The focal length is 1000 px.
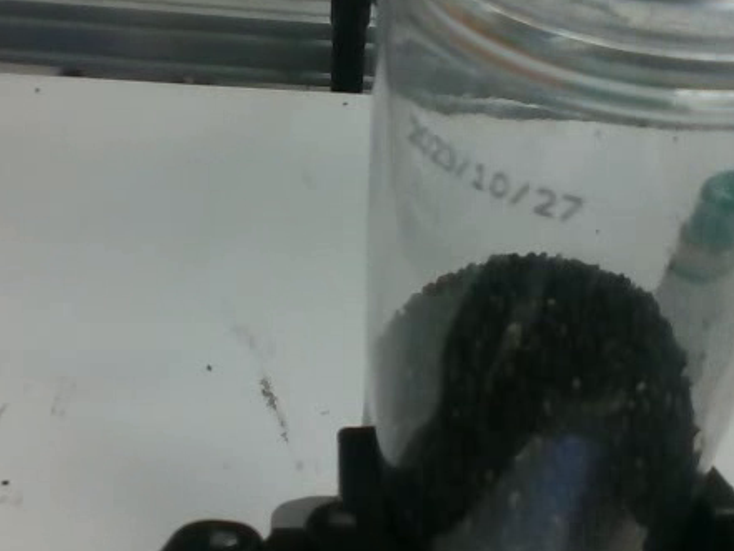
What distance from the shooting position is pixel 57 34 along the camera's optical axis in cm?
83.3

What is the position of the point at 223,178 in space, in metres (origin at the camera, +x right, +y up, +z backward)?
(-0.081, 0.055, -0.571)

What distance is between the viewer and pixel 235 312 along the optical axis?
0.486 meters

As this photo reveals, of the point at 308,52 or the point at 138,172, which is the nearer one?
the point at 138,172

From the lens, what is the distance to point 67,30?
83.2 centimetres

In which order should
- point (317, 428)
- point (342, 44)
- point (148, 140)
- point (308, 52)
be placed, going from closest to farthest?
point (317, 428)
point (148, 140)
point (342, 44)
point (308, 52)

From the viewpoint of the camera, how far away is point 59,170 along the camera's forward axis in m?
0.567

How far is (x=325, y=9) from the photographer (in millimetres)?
837

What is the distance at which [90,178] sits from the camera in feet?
1.848

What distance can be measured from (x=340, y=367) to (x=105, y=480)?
0.385ft

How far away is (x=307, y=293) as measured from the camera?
1.641 feet

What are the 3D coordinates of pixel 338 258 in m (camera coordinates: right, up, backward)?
(-0.015, 0.009, -0.522)

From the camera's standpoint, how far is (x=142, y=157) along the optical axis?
0.582 m

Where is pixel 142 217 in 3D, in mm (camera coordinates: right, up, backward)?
(-121, 31, -540)

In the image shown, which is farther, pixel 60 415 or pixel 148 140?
pixel 148 140

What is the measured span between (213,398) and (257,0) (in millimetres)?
497

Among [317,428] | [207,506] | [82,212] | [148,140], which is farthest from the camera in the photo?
[148,140]

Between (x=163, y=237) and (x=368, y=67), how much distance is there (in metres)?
0.306

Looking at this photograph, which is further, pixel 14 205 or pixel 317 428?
pixel 14 205

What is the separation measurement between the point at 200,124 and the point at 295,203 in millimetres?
99

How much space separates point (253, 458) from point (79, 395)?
0.279 feet

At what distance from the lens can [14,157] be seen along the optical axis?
1.884 feet

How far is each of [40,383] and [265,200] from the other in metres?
0.171
